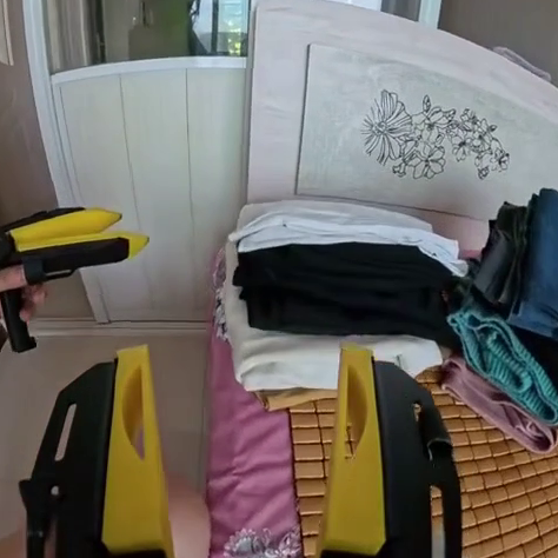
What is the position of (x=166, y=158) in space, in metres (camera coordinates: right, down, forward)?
(-0.316, -0.362, 0.911)

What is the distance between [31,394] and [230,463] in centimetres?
110.9

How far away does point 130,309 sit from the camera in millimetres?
1222

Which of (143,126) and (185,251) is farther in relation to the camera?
(185,251)

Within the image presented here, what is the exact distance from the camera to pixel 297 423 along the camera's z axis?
17.45 inches

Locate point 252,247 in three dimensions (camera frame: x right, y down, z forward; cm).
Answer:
(-3.7, -4.4, 46.5)

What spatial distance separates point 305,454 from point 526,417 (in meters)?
0.420

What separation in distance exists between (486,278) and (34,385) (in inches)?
58.11

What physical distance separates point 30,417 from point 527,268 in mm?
1480

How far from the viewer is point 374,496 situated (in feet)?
0.200

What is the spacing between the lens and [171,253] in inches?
43.31

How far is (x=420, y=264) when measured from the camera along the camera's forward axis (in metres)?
0.470

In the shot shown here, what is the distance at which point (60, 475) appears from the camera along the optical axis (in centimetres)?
5.7

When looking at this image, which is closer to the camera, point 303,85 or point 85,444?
point 85,444

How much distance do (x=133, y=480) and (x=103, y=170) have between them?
40.94 inches

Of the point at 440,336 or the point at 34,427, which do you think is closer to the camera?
the point at 440,336

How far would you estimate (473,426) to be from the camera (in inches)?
19.30

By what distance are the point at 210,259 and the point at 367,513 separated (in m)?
1.113

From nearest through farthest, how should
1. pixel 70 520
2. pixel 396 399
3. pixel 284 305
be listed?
pixel 70 520
pixel 396 399
pixel 284 305

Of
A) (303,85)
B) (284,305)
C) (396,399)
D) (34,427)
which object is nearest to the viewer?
(396,399)

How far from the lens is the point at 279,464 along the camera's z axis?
1.286ft

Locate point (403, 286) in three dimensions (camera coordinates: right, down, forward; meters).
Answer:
(0.176, 0.006, 0.456)

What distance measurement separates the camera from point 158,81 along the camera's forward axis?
2.560ft
